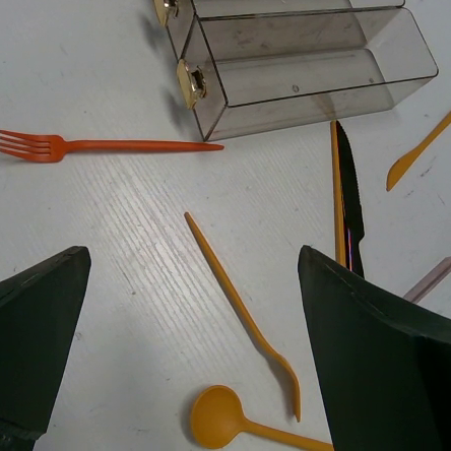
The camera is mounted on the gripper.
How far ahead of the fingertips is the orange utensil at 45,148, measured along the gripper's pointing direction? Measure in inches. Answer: 5.9
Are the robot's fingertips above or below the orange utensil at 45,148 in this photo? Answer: below
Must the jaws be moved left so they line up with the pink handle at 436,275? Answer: no
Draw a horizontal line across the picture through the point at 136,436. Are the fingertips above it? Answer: yes
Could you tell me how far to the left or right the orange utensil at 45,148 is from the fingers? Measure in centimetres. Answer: 12.2 to the left
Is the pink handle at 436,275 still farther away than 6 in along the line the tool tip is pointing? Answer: no
